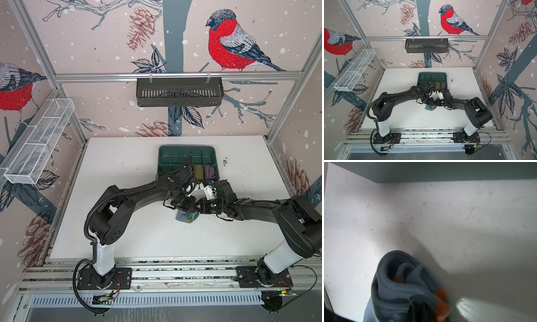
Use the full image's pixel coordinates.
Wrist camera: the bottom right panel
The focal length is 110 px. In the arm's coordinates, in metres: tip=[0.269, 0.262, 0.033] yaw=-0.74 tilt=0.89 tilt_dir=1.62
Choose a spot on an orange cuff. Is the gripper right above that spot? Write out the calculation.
Orange cuff: pixel (442, 303)
Going straight down, the gripper lands at: (431, 302)
Offset right in the image ≈ 0.021 m
Offset up in the image ≈ 0.007 m
Image right, in the arm's axes = (cos(yaw), sin(yaw)) = (cos(-0.74), sin(-0.74)) = (0.738, -0.674)
Image up, in the arm's axes = (-sin(yaw), cos(yaw)) = (0.674, 0.738)
Move = offset right × image right + offset up × image up = 0.021 × (0.738, -0.674) + 0.007 × (0.674, 0.738) = (0.020, -0.009) m
Target = tip + move = (0.269, 0.262) + (0.020, -0.009) = (0.289, 0.253) m
Distance to move = √(0.020² + (-0.009)²) = 0.022 m
Lined up (within 0.02 m)? 0.022 ≥ 0.02, so no
